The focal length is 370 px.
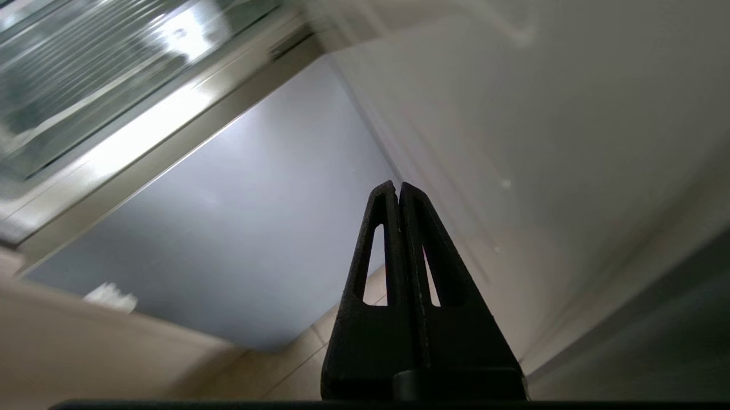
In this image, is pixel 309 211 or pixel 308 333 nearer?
pixel 309 211

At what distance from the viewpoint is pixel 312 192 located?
0.80 metres

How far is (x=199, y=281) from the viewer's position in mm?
738

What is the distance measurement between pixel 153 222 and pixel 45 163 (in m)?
0.16

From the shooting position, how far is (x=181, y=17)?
528mm

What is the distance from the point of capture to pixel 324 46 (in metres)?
0.61

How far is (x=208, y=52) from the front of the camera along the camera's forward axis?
0.57 m

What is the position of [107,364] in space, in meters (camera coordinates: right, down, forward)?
(-0.584, 0.369, 0.839)

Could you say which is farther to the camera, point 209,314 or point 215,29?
point 209,314

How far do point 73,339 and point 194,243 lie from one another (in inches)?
13.71

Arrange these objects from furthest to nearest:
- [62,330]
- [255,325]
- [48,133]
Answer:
[255,325], [62,330], [48,133]

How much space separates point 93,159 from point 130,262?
6.94 inches

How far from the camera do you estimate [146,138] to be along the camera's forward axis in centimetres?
57.7

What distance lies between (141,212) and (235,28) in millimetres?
322

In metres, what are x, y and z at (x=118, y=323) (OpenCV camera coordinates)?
(-0.524, 0.258, 0.787)

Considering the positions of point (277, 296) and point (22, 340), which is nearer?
point (22, 340)

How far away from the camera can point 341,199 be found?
881 mm

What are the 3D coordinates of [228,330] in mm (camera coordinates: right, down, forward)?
(-329, 312, 904)

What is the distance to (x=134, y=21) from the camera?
19.79 inches

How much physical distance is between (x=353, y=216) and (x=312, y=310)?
1.162 feet

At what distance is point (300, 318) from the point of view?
1097 mm

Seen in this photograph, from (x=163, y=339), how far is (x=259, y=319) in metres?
0.23

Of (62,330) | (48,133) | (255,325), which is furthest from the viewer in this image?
(255,325)
